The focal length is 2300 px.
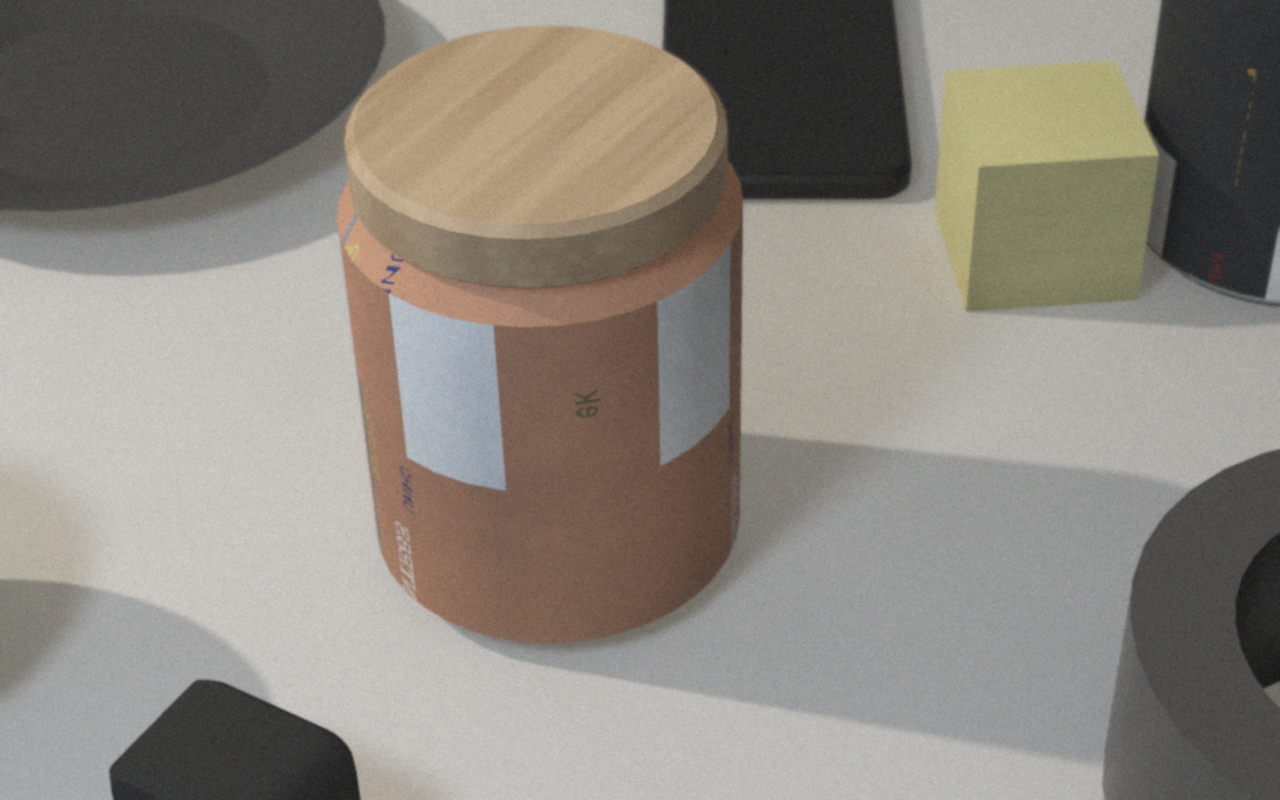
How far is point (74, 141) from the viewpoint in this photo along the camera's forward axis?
64.4 cm

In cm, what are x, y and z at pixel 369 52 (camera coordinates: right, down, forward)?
(-7.6, -9.8, 64.9)

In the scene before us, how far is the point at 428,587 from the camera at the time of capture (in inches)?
19.31

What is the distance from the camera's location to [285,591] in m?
0.509

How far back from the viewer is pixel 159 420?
1.823 feet

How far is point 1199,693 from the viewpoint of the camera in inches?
16.37

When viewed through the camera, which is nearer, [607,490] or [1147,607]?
[1147,607]

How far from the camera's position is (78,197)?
0.602m

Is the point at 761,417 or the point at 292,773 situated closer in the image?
the point at 292,773

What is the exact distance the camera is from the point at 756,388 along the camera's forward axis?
22.07 inches

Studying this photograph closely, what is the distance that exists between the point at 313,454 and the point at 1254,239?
23.6 centimetres

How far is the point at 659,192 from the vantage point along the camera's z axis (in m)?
0.431

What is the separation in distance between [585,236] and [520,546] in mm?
76

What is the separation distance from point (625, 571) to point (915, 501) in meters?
0.084

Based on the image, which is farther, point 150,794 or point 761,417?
point 761,417

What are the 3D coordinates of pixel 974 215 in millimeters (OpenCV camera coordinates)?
(82, -45, 563)

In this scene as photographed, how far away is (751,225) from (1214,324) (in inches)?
4.85
